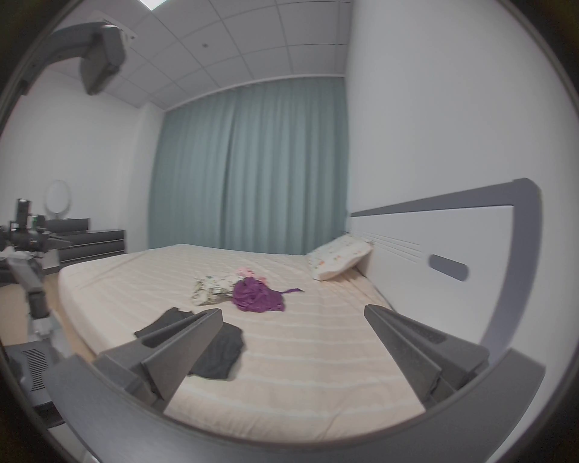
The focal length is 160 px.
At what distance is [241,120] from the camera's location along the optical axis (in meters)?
1.91

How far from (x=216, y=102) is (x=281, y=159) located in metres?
1.60

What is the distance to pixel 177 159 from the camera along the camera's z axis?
6.868 ft

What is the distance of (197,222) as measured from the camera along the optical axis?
6.829 ft

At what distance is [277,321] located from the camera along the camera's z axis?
0.52m

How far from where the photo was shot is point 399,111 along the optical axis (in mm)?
503

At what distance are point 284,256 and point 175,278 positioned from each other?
0.99 meters

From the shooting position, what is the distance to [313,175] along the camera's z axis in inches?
71.95

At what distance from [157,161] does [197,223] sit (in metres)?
1.56

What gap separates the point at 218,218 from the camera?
2.00 metres

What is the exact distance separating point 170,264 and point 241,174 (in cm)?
141.2

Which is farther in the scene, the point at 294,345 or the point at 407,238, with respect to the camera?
the point at 407,238

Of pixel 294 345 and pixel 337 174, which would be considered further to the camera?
pixel 337 174

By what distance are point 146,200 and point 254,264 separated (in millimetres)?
2624

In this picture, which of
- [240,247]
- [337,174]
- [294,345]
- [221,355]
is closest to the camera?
[221,355]

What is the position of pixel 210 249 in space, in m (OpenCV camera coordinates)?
(-0.890, 0.196, 1.648)

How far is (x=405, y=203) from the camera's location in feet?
1.73

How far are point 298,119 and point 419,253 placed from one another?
210.7 centimetres

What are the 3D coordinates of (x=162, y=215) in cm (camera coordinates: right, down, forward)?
(-214.0, -28.7, 218.8)

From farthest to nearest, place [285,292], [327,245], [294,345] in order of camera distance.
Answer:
[327,245]
[285,292]
[294,345]

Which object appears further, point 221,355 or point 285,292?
point 285,292

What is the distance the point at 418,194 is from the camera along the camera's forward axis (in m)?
0.44

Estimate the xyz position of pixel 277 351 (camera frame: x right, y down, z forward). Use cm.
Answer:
(-3.2, 33.6, 37.4)
